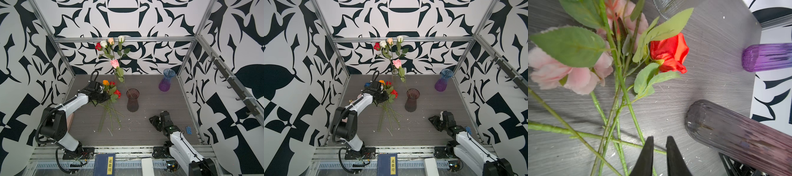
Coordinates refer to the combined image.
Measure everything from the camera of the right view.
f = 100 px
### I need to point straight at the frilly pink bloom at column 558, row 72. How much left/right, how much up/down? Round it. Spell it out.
Left by four inches; up by two inches

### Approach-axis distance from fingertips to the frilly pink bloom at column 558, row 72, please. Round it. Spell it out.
One inch

